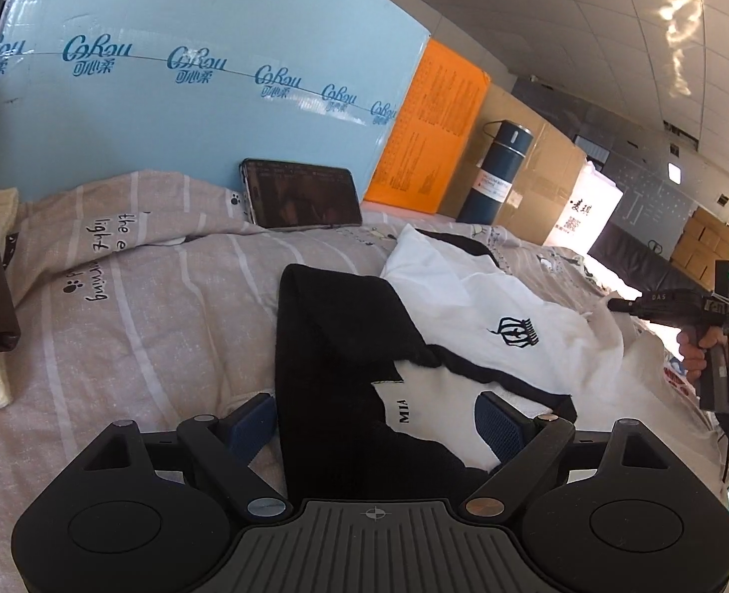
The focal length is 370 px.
does the striped bedsheet at pixel [125, 313] exceed 0.37 m in distance from the camera
A. Yes
B. No
=> B
Give an estimate of the distance between the phone at pixel [301, 198] and the crown logo at pixel [516, 333].
A. 0.064 m
B. 0.033 m
C. 0.126 m
D. 0.247 m
=> D
If I'm looking through this camera, how far away is the crown logo at pixel [516, 333]?
A. 0.424 m
B. 0.301 m
C. 0.213 m
=> B
Depth reading at the light blue box at pixel [175, 103]?
A. 0.134 m
B. 0.241 m
=> B
How much depth separates point [277, 424] from point [96, 89]?
A. 0.004 m
B. 0.039 m
C. 0.009 m
D. 0.019 m
=> B
Determine the distance from the striped bedsheet at pixel [125, 313] to point [427, 526].
A. 0.253 m
B. 0.178 m
=> B
